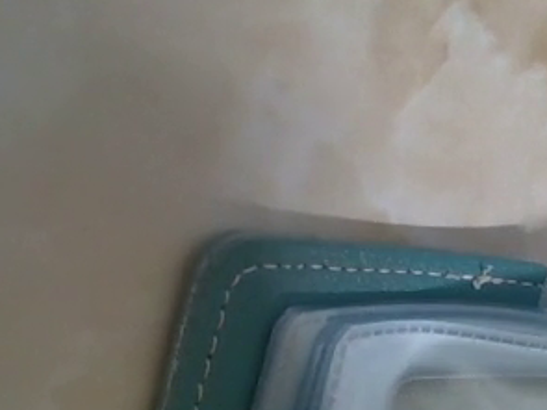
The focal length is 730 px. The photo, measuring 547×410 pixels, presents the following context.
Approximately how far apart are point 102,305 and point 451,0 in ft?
0.180

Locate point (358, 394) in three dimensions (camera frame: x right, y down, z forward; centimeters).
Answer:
(1.1, 2.3, 8.9)

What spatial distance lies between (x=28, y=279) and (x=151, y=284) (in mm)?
13

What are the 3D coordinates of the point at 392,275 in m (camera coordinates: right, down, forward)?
(0.016, 0.009, 0.095)

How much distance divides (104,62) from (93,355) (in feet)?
0.100

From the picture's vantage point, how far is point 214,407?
3.32 inches

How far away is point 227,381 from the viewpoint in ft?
0.277

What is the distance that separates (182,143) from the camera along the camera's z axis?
2.98 inches

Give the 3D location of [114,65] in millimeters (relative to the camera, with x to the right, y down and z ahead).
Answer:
(-15, -13, 69)

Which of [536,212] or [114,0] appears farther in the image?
[536,212]

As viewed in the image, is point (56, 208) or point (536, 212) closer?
point (56, 208)

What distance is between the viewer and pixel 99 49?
68 mm

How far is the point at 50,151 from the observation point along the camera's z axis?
0.224 ft

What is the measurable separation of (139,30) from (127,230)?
0.065 ft

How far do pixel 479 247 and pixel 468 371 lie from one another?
1.9cm

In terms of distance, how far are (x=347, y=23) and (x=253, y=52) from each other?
0.013 meters

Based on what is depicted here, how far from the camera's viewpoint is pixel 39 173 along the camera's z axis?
2.69 inches

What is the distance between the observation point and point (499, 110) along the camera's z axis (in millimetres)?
101

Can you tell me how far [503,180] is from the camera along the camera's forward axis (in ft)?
0.349

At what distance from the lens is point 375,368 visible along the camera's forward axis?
90 mm
